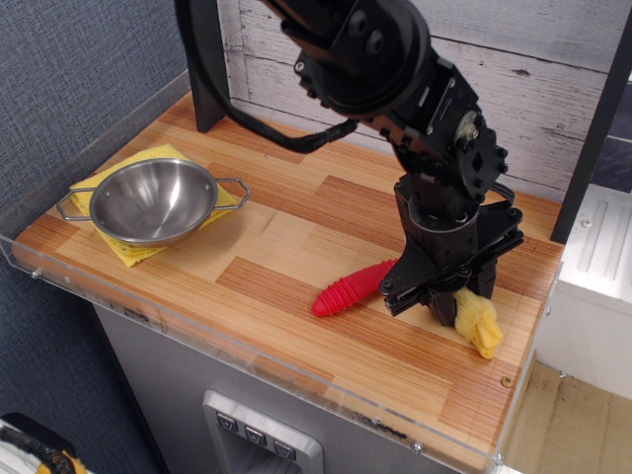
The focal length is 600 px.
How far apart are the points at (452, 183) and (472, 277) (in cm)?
11.8
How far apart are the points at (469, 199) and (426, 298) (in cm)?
7.9
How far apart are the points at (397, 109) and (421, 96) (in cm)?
1.8
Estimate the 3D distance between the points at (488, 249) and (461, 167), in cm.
11.1
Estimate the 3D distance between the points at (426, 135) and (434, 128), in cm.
0.7
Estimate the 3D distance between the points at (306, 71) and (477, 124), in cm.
9.1
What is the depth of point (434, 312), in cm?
39.3
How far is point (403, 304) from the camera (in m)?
0.39
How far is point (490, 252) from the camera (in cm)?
38.9
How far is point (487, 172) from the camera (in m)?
0.32
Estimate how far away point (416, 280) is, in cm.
37.2
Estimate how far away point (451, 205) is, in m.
0.32
